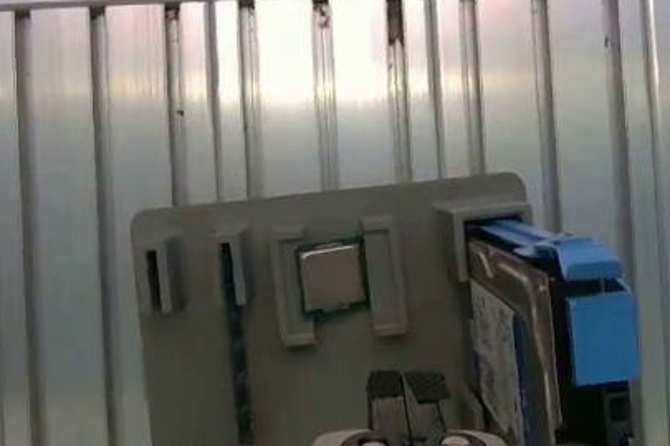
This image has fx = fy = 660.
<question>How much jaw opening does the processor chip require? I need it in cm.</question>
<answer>3.0</answer>
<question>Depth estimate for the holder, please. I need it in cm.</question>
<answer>33.7</answer>
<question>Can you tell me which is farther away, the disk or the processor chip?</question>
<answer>processor chip</answer>
